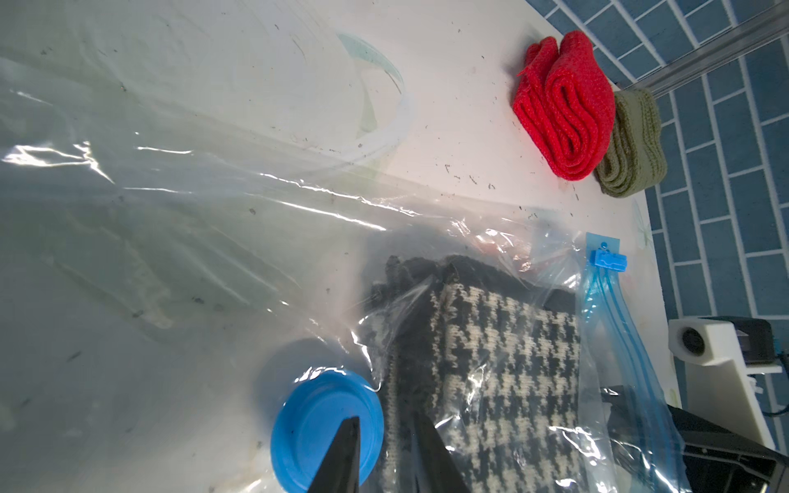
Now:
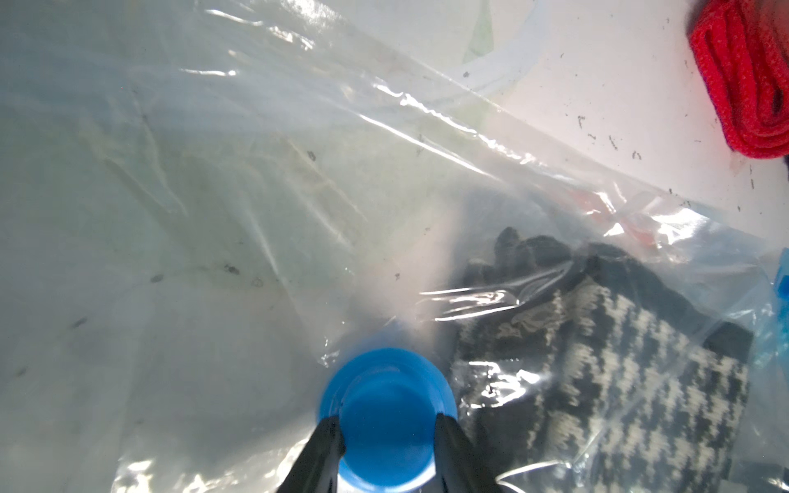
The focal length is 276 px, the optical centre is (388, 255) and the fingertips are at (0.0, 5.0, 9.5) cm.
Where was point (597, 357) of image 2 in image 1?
[463, 330]
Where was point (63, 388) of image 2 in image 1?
[60, 410]
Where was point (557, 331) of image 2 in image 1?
[438, 319]
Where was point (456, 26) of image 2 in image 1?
[349, 114]
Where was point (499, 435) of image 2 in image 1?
[414, 402]
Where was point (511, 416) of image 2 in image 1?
[419, 386]
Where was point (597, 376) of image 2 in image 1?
[466, 343]
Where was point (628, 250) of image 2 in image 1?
[474, 256]
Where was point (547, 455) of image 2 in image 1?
[446, 407]
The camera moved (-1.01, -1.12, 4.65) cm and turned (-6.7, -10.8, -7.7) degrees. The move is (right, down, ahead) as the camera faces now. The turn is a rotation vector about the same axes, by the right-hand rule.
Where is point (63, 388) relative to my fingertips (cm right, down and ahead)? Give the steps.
Same point in image 1: (60, 410)
Lens distortion: small
With the camera's turn undone = (60, 410) rotated by (6.7, 10.8, 7.7) degrees = (162, 316)
Shift in x = 162 - 63 = 99 px
Pixels from centre = 162 - 388 = -226 px
Depth = (focal length * move right - pixels from centre * move ahead) / shift = (276 * (-1.01) - (-226) * 4.65) / 99 = (-278.76 - (-1050.9)) / 99 = 772.14 / 99 = 7.8 cm
Right of the camera ≈ -9.2 cm
Down from the camera ≈ 3.5 cm
Offset = (right, down, depth) - fingertips = (-9.2, 3.5, 7.8) - (0.0, 5.0, 9.5) = (-9.2, -1.5, -1.7) cm
If I closed now, would that point be between the fingertips? no
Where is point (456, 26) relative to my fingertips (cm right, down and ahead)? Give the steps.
Same point in image 1: (349, 114)
Lens distortion: small
With the camera's turn undone = (349, 114) rotated by (6.7, 10.8, 7.7) degrees = (423, 70)
Shift in y = 70 - 26 = 44 px
Pixels from centre = 70 - 255 = -185 px
Depth = (focal length * move down - pixels from centre * move ahead) / shift = (276 * (-1.12) - (-185) * 4.65) / 44 = (-309.12 - (-860.25)) / 44 = 551.13 / 44 = 12.5 cm
Right of the camera ≈ 3.1 cm
Down from the camera ≈ -9.8 cm
Offset = (right, down, depth) - fingertips = (3.1, -9.8, 12.5) - (0.0, 5.0, 9.5) = (3.1, -14.8, 3.0) cm
If I closed now, would that point be between the fingertips? no
